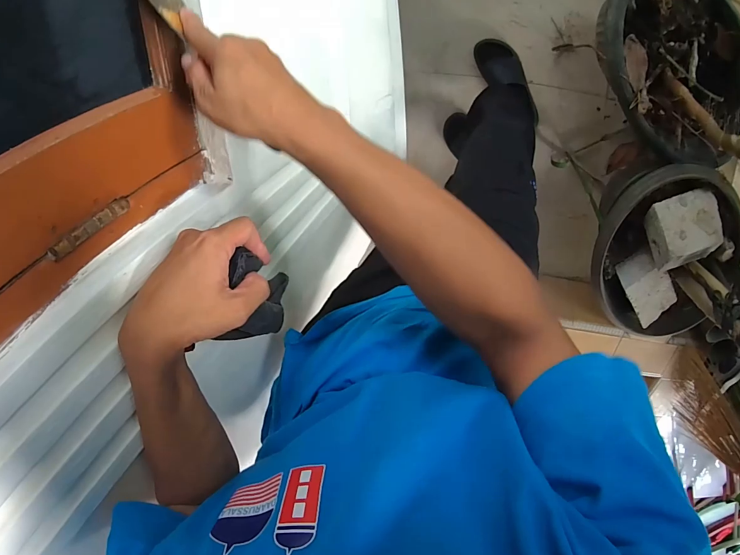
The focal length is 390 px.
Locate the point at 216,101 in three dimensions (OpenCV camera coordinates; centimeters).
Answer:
(-10.3, -12.5, 23.8)

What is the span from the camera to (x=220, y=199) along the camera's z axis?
355 mm

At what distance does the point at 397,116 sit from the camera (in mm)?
733

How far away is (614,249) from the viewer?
63.7 cm

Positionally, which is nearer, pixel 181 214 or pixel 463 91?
pixel 181 214

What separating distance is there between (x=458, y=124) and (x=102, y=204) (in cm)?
87.8

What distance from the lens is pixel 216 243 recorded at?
0.849 feet

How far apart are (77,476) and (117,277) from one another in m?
0.175

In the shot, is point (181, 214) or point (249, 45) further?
point (181, 214)

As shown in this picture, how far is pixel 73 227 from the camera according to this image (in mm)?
220

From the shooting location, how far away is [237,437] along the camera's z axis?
47.8 cm

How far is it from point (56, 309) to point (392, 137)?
0.666 metres

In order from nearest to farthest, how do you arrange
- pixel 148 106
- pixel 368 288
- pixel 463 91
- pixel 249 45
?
pixel 249 45 → pixel 148 106 → pixel 368 288 → pixel 463 91

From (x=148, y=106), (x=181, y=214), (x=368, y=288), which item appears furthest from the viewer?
(x=368, y=288)

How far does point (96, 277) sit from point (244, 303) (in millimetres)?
118

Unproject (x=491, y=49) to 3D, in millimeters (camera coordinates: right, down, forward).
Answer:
(318, -526, 779)

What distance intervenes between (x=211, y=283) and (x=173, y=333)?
4.4 centimetres

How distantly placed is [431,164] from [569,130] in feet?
1.393

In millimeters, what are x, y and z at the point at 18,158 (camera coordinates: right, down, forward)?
(-223, -78, 166)

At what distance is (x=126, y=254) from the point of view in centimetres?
26.3

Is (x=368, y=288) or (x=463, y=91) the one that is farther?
(x=463, y=91)

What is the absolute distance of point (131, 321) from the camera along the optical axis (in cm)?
23.8

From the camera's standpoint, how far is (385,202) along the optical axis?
10.41 inches
